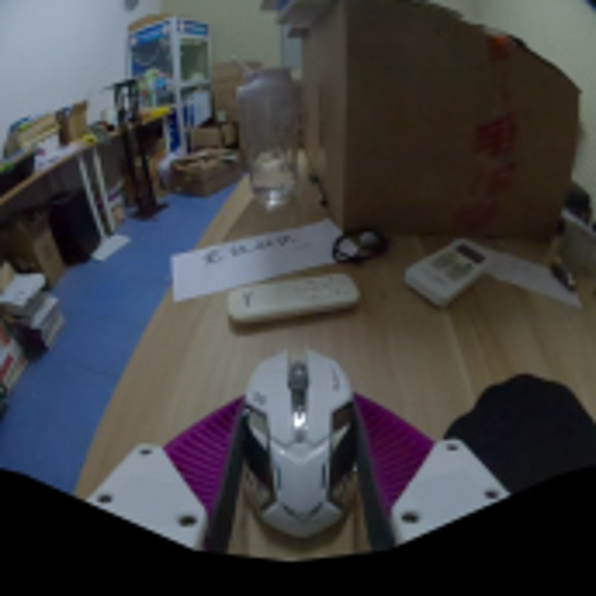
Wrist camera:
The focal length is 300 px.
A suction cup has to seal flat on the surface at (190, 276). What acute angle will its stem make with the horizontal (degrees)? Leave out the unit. 89
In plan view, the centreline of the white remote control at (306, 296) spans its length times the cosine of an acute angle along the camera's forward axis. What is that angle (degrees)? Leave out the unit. 81
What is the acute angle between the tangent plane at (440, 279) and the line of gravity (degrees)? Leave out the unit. 87
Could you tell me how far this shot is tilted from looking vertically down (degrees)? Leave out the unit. 49
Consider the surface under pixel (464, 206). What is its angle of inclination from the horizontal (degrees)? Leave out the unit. 89
